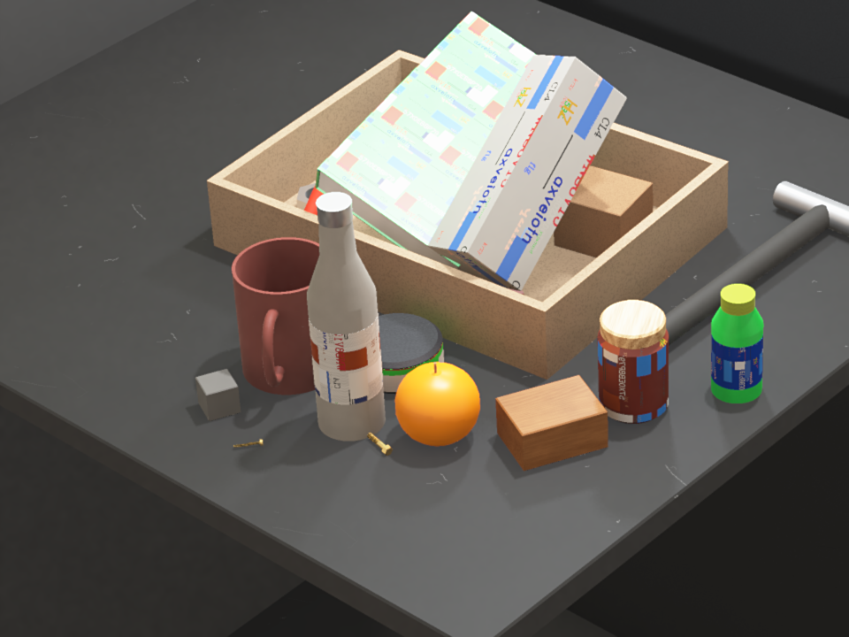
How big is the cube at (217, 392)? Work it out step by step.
True span ≈ 4.1 cm
Edges: (212, 372), (224, 417)
Span in pixels = √((224 − 212)² + (417 − 372)²) = 47 px
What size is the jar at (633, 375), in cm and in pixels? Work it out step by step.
True span ≈ 10.8 cm
Edges: (633, 300), (633, 423)
Span in pixels = 423 − 300 = 123 px
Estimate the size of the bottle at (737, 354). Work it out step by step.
True span ≈ 10.9 cm
Edges: (737, 284), (737, 402)
Span in pixels = 402 − 284 = 118 px
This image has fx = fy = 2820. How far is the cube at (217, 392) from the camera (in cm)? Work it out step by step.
Depth = focal length × true span / span in pixels = 2820 × 4.1 / 47 = 246.0 cm
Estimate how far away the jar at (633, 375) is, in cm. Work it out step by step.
Depth = focal length × true span / span in pixels = 2820 × 10.8 / 123 = 247.6 cm
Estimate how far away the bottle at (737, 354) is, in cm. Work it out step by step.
Depth = focal length × true span / span in pixels = 2820 × 10.9 / 118 = 260.5 cm
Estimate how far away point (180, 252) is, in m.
2.748
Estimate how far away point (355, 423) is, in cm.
247.5
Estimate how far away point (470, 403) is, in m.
2.441
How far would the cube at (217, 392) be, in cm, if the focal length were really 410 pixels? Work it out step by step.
Depth = focal length × true span / span in pixels = 410 × 4.1 / 47 = 35.8 cm
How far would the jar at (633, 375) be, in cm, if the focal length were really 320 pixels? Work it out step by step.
Depth = focal length × true span / span in pixels = 320 × 10.8 / 123 = 28.1 cm
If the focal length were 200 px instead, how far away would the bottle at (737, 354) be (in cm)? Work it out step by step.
Depth = focal length × true span / span in pixels = 200 × 10.9 / 118 = 18.5 cm
